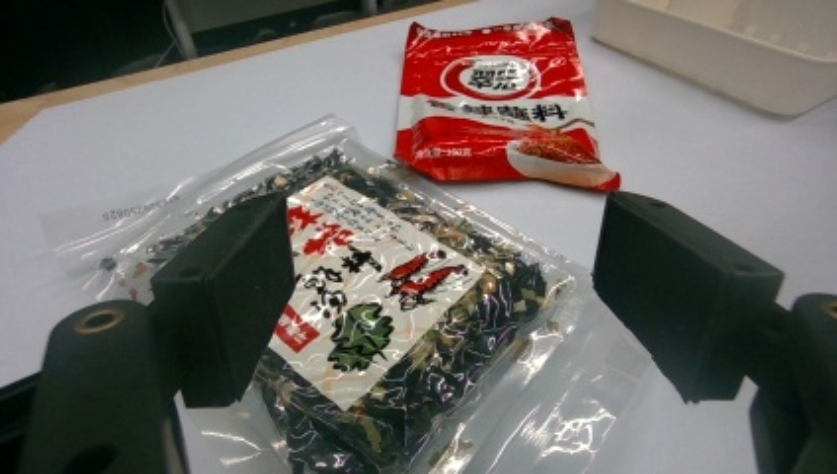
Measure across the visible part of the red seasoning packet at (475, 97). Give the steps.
Physical span ≈ 15.5 cm
Edges: (401, 92), (588, 105)
Span in pixels = √((588 − 401)² + (105 − 92)²) = 187 px
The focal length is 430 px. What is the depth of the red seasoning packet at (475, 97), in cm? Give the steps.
Distance from the camera = focal length × physical span ÷ span in pixels = 430 × 15.5 ÷ 187 = 35.6 cm
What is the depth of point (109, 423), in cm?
5.0
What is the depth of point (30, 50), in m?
1.60
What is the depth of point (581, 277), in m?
0.23
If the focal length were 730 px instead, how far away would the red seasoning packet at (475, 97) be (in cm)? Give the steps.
Distance from the camera = focal length × physical span ÷ span in pixels = 730 × 15.5 ÷ 187 = 60.5 cm
